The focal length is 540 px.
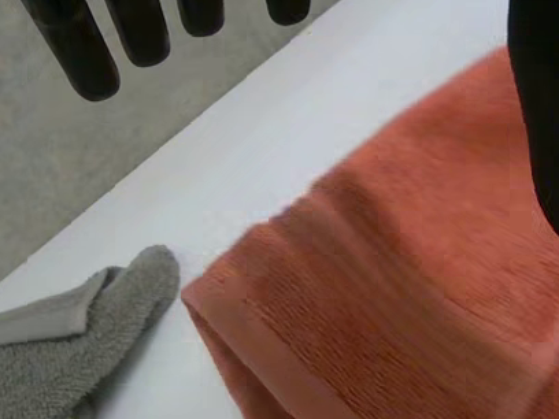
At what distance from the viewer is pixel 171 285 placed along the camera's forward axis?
0.357 meters

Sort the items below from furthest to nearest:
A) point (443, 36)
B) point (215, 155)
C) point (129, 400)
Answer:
point (215, 155) > point (443, 36) > point (129, 400)

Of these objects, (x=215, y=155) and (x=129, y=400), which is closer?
(x=129, y=400)

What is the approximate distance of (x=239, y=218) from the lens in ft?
1.290

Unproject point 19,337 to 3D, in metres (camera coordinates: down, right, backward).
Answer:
(0.071, -0.145, -0.304)

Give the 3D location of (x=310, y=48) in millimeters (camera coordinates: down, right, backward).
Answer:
(-185, 35, -610)

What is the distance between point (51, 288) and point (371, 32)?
39.7 cm

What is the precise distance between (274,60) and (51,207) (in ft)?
1.048

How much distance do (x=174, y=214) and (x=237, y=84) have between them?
0.273m

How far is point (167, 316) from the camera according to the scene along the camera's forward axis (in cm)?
34.4

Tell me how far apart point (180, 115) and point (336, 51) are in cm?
22.2

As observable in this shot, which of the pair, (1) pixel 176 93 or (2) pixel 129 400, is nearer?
(2) pixel 129 400

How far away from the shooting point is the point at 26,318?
315mm

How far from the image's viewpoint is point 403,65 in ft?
1.393

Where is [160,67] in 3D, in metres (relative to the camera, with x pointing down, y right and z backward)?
(-0.170, -0.142, -0.642)

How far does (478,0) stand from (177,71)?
1.184 ft

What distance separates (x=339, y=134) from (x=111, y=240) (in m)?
0.249

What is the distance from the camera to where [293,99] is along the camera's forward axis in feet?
1.678

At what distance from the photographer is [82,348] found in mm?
300

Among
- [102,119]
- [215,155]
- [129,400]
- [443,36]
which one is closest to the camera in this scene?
[129,400]

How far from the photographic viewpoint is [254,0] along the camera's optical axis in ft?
2.173

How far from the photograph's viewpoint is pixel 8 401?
10.66 inches

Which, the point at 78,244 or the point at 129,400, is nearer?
the point at 129,400
